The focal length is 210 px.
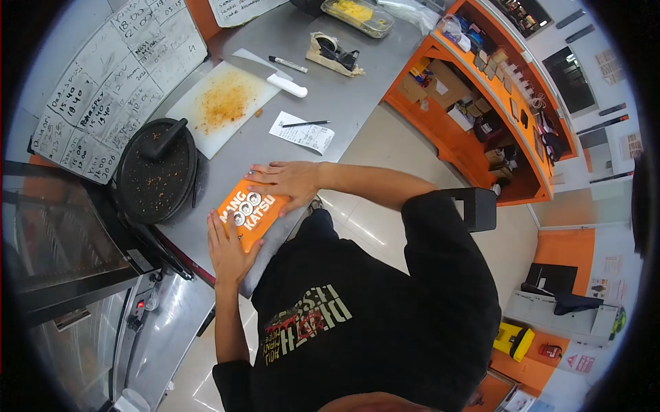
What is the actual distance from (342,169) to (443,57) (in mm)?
1084

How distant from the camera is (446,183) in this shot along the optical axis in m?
1.50

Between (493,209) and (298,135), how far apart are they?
4.542 feet

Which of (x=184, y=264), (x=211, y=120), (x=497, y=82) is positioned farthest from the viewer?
(x=497, y=82)

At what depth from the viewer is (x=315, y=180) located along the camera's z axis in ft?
1.39

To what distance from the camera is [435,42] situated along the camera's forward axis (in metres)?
0.81

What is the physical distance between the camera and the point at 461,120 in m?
1.51

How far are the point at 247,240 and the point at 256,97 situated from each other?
1.328ft

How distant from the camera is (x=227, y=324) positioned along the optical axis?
0.35 meters

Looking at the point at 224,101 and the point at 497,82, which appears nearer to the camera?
the point at 224,101

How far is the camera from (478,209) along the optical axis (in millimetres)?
1111

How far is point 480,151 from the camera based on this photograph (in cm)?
160.5

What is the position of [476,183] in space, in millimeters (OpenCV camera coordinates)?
(1307, -191, 1518)

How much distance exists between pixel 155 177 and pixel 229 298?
380 millimetres

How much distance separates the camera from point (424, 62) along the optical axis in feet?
3.96

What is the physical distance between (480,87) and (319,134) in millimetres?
1051

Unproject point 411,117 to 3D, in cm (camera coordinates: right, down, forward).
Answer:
(66.9, -69.9, 149.2)

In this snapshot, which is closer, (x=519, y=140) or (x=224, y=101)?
(x=224, y=101)

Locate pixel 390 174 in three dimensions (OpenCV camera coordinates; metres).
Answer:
(0.116, -0.056, 0.378)

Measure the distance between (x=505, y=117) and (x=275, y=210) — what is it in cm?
134.3

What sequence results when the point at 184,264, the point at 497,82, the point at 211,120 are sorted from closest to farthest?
the point at 184,264 → the point at 211,120 → the point at 497,82

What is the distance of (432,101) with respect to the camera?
1473 millimetres
